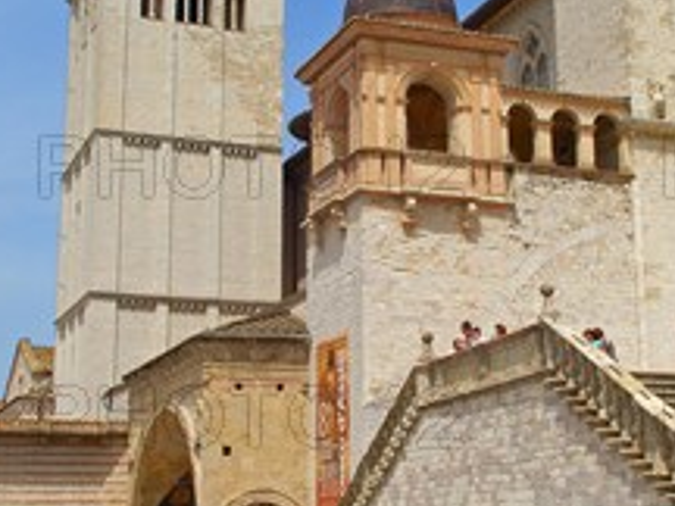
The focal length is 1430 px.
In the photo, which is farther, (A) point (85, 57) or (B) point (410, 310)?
(A) point (85, 57)

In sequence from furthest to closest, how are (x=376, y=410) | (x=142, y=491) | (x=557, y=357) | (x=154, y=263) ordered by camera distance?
(x=154, y=263) → (x=142, y=491) → (x=376, y=410) → (x=557, y=357)

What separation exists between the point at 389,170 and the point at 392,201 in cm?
54

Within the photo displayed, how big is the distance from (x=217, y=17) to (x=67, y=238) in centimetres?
974

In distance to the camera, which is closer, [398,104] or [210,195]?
[398,104]

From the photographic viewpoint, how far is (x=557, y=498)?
629 inches

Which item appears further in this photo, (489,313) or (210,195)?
(210,195)

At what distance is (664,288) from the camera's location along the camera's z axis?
25.5m

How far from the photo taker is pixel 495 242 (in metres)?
24.7

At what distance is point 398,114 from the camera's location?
24553 mm

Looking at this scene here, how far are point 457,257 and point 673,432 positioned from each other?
1054 centimetres

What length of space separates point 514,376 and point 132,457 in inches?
620

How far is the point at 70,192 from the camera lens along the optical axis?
171 ft

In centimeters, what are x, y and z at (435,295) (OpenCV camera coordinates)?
(167, 71, 2415)

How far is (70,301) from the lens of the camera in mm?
50327

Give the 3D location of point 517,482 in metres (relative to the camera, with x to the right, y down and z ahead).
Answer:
(2.13, 2.73, 16.95)

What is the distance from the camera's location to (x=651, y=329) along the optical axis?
2532 centimetres

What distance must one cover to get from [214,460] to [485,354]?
9.80m

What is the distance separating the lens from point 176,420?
29304mm

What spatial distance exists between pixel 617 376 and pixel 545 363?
152 cm

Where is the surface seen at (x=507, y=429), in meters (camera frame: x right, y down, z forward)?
(2.08, 2.15, 17.40)

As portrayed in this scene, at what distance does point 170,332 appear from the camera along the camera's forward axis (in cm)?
4797

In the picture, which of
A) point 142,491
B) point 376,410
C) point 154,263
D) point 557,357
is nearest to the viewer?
point 557,357
